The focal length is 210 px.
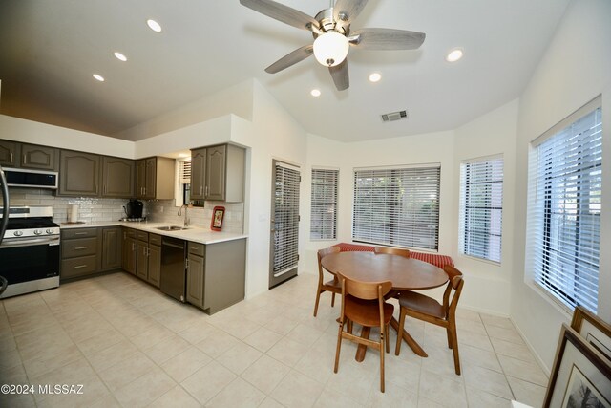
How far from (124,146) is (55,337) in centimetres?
331

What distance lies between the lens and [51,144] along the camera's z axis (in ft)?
10.9

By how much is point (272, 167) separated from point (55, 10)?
114 inches

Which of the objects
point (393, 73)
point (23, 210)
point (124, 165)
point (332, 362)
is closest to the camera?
point (332, 362)

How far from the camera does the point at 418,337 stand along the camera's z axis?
7.59 ft

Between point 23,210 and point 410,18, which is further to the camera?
point 23,210

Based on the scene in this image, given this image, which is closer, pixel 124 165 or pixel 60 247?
pixel 60 247

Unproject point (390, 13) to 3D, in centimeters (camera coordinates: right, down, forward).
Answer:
(77, -172, 190)

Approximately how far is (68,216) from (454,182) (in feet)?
22.1

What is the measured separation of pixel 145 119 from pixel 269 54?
361cm

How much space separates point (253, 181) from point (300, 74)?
157 centimetres

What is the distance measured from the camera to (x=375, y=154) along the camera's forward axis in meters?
4.15

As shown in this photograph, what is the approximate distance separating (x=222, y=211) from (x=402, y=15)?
10.4ft

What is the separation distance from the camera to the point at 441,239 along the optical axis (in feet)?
11.7

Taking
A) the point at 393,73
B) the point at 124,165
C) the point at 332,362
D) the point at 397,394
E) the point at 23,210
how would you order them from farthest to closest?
the point at 124,165, the point at 23,210, the point at 393,73, the point at 332,362, the point at 397,394

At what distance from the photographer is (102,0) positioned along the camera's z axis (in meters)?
2.17

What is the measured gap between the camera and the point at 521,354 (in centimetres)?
205

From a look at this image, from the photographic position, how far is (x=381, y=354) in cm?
166

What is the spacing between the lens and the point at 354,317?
6.02ft

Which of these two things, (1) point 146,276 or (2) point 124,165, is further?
(2) point 124,165

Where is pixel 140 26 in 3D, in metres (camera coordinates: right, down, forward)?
(-1.90, -2.05, 2.43)

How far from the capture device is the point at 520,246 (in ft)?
8.05

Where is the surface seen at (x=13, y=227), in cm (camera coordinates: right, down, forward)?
(-390, 32, 281)
